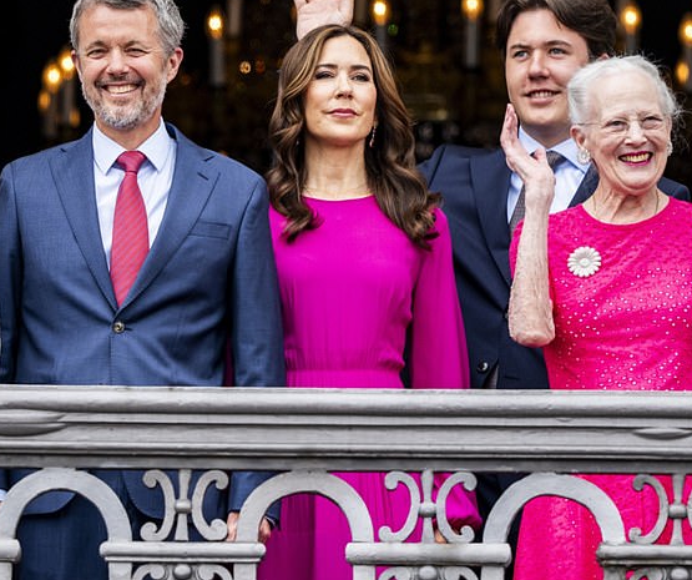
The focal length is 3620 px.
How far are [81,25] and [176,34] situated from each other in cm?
26

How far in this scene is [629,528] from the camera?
8124mm

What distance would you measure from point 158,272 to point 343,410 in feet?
4.15

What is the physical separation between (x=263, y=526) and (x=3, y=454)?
0.87 m

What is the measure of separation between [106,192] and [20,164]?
0.24m

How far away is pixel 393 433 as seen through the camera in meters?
7.13

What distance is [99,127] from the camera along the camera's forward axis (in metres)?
8.76

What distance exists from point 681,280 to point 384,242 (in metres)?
0.90

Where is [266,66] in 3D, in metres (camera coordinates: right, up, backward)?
(-0.41, 1.15, -18.69)

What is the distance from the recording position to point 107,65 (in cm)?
865

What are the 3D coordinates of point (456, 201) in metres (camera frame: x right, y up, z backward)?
(0.30, 0.24, -9.72)

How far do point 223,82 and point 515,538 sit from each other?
9319 mm

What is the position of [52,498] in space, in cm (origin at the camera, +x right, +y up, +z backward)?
(-65, -46, -803)

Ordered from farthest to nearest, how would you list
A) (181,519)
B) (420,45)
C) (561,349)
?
(420,45) > (561,349) > (181,519)

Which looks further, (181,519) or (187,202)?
(187,202)

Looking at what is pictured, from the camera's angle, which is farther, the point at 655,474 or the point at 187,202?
the point at 187,202

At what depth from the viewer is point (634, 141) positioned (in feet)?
27.9

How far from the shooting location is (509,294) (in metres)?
9.26

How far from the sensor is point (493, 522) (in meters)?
7.10

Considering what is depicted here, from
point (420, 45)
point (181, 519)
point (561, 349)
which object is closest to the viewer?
point (181, 519)

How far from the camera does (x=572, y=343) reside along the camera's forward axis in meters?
8.35

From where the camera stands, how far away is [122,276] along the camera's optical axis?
8323 mm

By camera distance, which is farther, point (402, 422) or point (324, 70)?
point (324, 70)
